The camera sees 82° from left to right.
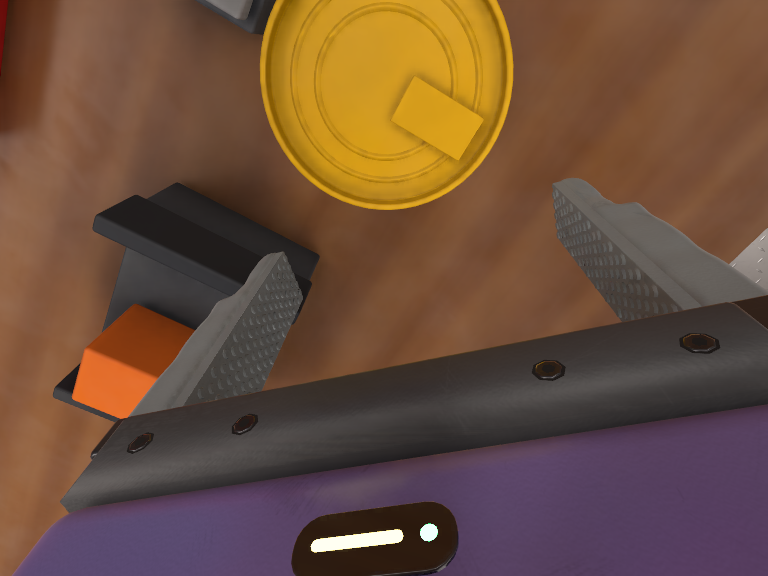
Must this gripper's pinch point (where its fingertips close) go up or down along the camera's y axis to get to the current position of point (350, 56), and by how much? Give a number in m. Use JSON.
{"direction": "up", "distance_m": 0.048}

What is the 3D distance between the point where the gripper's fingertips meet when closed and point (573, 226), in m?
0.061

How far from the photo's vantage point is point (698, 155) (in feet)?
0.824

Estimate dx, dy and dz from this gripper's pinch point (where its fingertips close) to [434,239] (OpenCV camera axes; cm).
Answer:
(1.9, -1.3, 10.0)

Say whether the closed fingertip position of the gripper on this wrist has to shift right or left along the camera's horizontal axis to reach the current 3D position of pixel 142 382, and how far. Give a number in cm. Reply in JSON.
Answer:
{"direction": "left", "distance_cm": 13.9}

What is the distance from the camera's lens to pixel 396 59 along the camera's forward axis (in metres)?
0.125

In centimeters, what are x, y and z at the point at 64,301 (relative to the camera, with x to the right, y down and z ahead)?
(-23.4, 1.0, 32.3)

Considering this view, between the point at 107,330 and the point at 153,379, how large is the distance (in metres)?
0.039

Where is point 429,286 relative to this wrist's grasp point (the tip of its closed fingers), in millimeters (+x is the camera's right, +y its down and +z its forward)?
(17, 17, 116)

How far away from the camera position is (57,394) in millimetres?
258

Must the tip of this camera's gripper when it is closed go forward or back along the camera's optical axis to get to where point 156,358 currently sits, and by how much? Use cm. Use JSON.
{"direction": "forward", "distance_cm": 5.3}

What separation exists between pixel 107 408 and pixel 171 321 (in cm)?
5.6

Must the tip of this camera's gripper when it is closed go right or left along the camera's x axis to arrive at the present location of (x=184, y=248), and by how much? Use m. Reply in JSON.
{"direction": "left", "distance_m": 0.111}

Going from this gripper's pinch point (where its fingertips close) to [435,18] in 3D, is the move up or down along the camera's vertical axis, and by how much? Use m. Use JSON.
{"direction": "up", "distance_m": 0.055}

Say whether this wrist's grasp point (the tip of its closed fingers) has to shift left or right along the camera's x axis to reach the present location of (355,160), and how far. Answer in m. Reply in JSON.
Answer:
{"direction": "left", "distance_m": 0.023}

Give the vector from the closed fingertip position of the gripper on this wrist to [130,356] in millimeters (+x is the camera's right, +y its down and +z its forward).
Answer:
(-146, 54, 46)

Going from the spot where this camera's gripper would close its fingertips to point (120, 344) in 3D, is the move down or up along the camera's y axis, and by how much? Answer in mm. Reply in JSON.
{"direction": "down", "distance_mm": 48}

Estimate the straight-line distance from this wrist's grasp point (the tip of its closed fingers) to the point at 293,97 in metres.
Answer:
0.077

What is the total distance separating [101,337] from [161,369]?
0.114 feet

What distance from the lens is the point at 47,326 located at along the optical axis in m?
0.335
